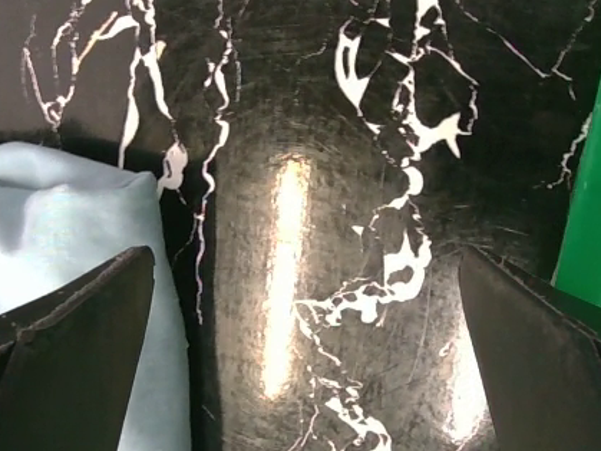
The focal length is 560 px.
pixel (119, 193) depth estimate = 0.215 meters
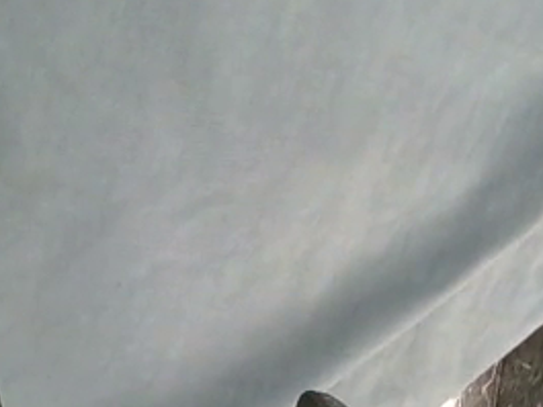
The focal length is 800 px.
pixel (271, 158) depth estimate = 0.254 meters
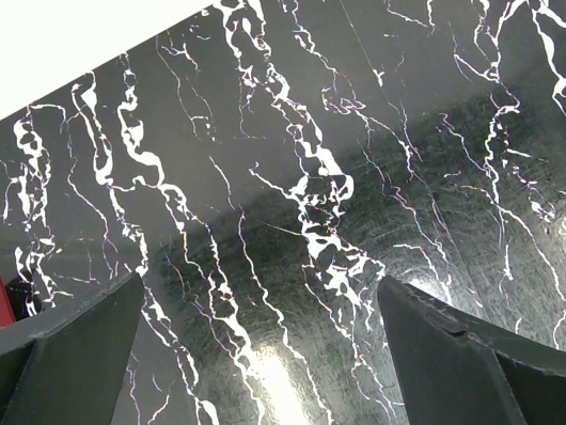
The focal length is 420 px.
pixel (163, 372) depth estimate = 0.362 meters
